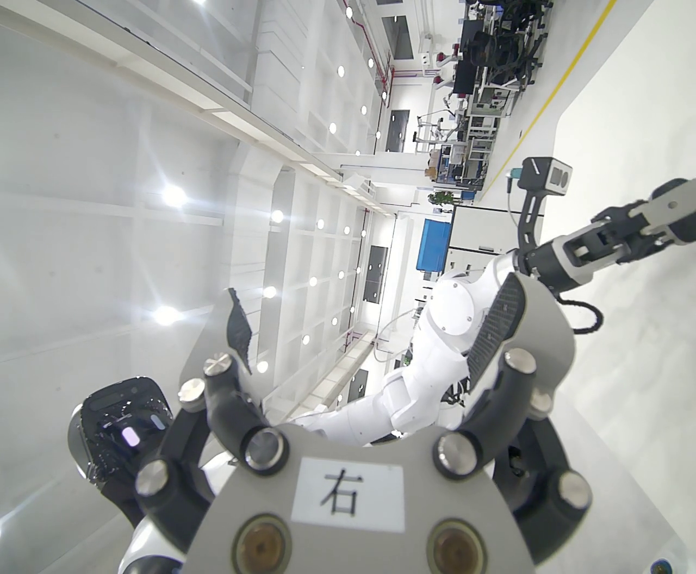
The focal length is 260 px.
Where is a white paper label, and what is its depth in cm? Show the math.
Location: (337, 493)
Edges: (296, 489), (404, 500)
Span in the image = √((404 - 296)² + (500 - 489)²) = 109 px
True span ≈ 2.3 cm
Distance from the camera = focal length × true span / span in the image = 260 × 2.3 / 109 = 5.5 cm
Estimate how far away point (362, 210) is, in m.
6.55
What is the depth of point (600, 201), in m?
0.40
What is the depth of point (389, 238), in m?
6.29
